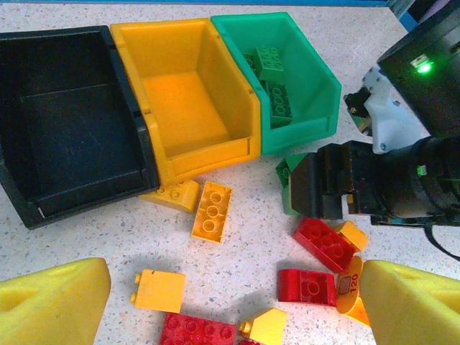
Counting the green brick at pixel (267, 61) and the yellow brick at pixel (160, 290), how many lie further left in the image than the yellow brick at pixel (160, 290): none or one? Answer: none
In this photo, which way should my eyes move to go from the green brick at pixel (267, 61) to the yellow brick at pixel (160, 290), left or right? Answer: left
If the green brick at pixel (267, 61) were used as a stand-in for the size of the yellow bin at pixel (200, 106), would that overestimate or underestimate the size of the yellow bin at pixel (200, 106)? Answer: underestimate
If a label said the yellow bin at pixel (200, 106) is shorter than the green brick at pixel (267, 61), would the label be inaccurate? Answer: yes
